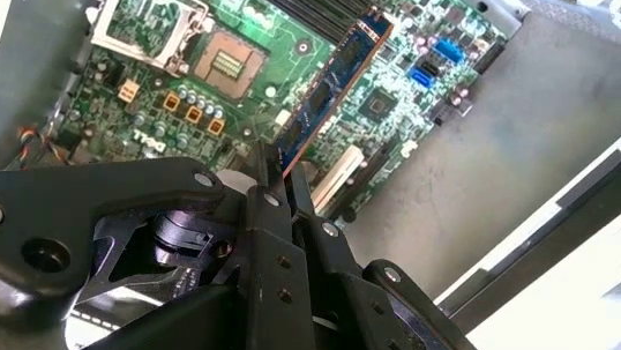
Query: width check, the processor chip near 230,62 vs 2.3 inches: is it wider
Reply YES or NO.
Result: NO.
